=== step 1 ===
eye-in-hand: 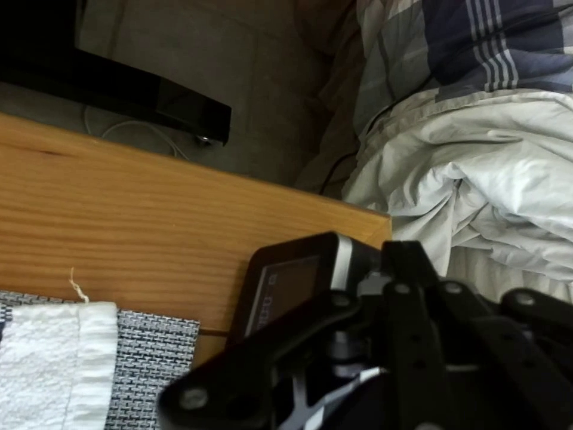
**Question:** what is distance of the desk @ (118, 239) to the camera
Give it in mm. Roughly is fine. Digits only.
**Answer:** 198

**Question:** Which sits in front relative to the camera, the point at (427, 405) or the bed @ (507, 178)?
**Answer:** point at (427, 405)

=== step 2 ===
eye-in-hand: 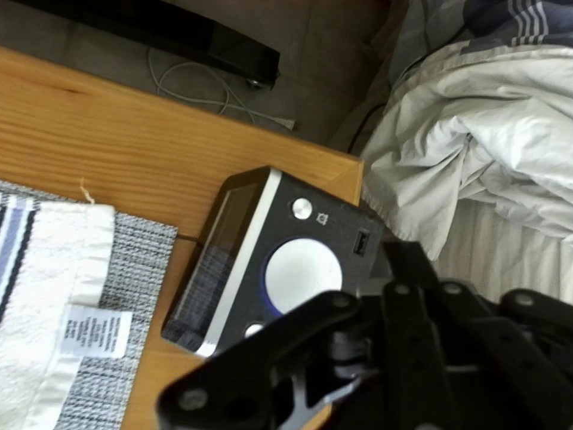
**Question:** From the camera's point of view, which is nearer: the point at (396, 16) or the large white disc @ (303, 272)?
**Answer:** large white disc @ (303, 272)

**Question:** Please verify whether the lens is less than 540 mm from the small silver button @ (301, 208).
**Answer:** Yes

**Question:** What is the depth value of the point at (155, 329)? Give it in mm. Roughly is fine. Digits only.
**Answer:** 253

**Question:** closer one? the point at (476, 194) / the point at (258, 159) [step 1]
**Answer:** point at (476, 194)

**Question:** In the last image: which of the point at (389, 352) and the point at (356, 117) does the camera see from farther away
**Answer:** point at (356, 117)

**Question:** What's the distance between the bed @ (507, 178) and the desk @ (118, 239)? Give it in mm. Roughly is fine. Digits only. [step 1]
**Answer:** 347

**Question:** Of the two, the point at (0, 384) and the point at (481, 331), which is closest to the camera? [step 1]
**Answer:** point at (481, 331)

